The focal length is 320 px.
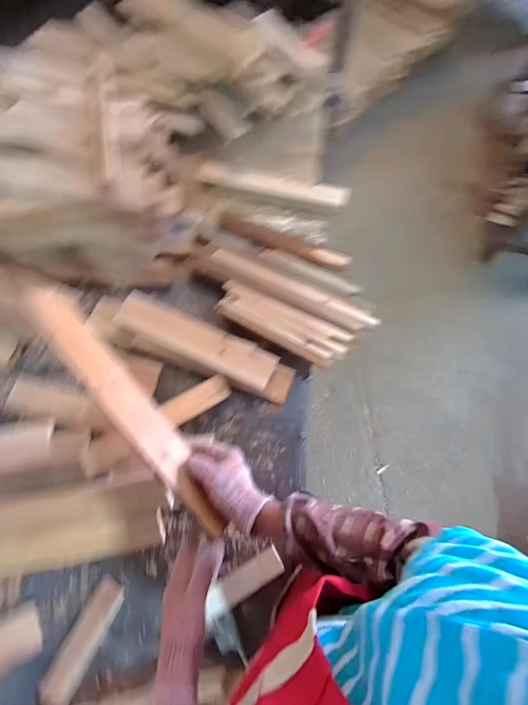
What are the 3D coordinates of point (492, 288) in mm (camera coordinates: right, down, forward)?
(1088, -306, 1509)

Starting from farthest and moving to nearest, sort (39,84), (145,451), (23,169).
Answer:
(39,84) → (23,169) → (145,451)

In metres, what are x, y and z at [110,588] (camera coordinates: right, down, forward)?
(-0.302, 0.463, 0.625)

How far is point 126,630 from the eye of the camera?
603 millimetres

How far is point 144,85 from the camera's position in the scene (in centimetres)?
80.2

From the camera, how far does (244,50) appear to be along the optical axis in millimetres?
791

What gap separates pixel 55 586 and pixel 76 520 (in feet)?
0.425

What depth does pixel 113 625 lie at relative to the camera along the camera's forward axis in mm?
604

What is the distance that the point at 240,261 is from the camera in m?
0.761

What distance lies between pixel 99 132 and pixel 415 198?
121.0 cm

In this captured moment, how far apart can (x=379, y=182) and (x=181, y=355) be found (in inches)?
48.38

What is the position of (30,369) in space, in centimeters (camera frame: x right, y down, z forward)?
(-55.4, 4.0, 75.6)

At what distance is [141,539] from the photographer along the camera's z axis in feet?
2.071

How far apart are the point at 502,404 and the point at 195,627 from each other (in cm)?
140.4

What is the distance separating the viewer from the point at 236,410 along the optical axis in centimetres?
71.5

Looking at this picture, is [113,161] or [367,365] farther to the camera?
[367,365]

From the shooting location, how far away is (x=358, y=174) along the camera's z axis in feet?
4.682

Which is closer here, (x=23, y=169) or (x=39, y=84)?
(x=23, y=169)

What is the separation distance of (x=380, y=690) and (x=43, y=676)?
2.381 ft

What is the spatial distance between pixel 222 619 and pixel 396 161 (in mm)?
1623

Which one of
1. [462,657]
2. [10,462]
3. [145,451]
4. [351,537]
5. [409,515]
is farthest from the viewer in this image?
[409,515]

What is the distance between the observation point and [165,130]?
30.94 inches

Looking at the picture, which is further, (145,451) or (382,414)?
(382,414)
